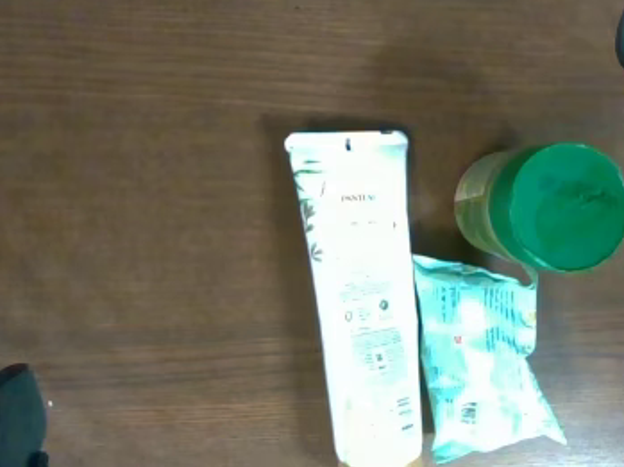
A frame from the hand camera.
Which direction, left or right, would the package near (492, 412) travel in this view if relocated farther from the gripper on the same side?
right
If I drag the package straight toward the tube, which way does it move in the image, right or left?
left
